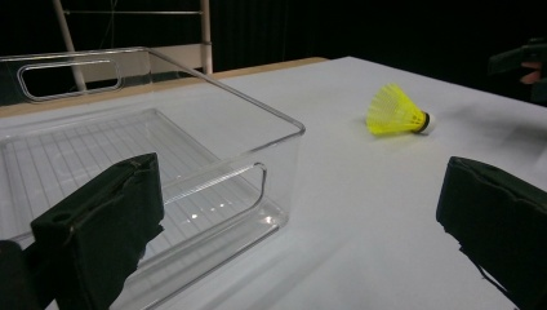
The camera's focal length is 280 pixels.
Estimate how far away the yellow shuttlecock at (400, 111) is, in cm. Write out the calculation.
Physical span: about 5.0 cm
Edges: (400, 89), (400, 131)
Span in the image = 131 - 89 = 42 px
Distance from the camera = focal length * physical span / span in the image = 280 * 5.0 / 42 = 33.3 cm
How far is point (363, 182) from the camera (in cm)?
26.3
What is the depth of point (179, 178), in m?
0.124
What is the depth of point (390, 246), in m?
0.202
